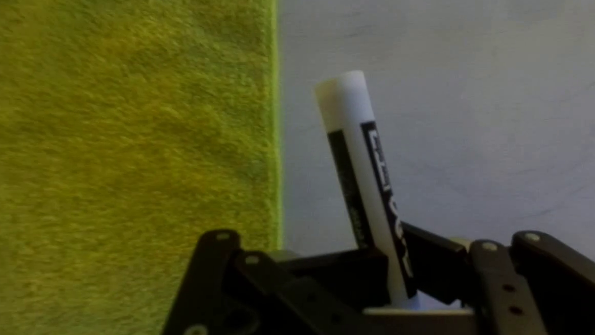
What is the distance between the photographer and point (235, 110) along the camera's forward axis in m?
0.190

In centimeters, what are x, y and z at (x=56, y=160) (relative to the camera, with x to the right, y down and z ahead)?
(-11.7, -0.3, 18.5)

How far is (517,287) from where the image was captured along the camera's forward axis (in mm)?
90

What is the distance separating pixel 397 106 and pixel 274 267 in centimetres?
12.1

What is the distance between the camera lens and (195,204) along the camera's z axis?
0.188 meters

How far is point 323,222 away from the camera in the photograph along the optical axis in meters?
0.194

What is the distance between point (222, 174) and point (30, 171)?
0.092m

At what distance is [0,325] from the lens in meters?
0.183

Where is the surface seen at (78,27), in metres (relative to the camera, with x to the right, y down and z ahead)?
(-0.107, -0.068, 0.187)

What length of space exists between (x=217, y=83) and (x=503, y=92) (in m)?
0.150

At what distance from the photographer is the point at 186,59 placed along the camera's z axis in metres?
0.189

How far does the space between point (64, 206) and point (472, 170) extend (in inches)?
8.17

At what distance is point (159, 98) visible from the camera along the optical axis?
188 mm

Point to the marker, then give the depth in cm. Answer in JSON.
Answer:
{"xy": [367, 177], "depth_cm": 13.1}

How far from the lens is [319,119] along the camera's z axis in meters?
0.194
